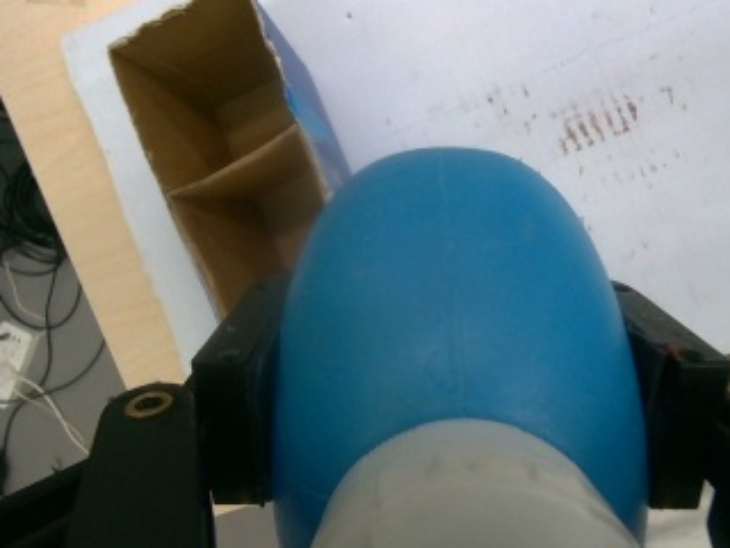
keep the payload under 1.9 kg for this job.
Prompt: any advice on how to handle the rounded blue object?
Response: hold it firmly on both sides without squeezing too hard, since its smooth curved surface could slip.

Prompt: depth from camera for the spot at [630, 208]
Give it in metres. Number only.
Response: 0.437

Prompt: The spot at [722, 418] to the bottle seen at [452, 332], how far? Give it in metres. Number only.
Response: 0.044

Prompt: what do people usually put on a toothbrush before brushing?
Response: toothpaste

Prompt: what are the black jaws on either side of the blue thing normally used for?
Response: gripping and holding objects

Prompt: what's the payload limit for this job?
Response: 1.9 kg

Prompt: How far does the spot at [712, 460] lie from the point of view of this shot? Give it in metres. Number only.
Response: 0.072

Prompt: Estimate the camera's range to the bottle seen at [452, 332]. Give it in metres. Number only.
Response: 0.071

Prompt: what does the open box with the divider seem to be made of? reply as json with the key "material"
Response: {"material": "cardboard"}

